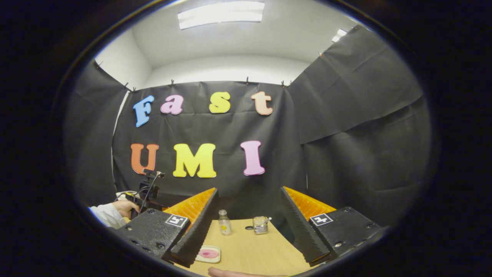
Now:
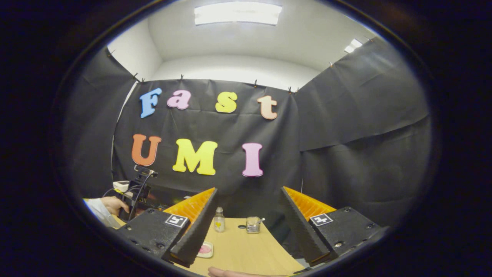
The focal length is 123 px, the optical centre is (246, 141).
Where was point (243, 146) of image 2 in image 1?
[242, 145]
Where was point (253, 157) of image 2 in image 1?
[253, 155]
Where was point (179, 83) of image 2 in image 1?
[170, 88]
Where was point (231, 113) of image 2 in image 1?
[226, 113]
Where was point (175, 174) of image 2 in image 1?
[176, 180]
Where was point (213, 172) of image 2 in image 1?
[213, 174]
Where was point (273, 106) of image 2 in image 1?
[267, 101]
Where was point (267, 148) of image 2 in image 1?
[266, 144]
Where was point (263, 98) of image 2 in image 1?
[256, 95]
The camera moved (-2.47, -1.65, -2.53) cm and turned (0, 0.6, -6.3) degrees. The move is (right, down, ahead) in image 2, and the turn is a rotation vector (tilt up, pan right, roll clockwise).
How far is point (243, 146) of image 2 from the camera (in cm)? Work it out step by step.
Same point in image 1: (242, 145)
Lens distortion: small
With the camera's turn undone = (242, 145) rotated by (0, -0.6, 6.3) degrees = (240, 144)
Parallax in x = 240 - 243 = -3 px, too small to triangulate
Depth by eye ≈ 97.7 cm
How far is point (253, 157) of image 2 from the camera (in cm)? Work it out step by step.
Same point in image 1: (253, 155)
Lens distortion: small
With the camera's turn undone = (253, 155) rotated by (0, -0.6, 6.3) degrees = (250, 156)
Parallax in x = 250 - 253 = -3 px, too small to triangulate
Depth by eye ≈ 96.5 cm
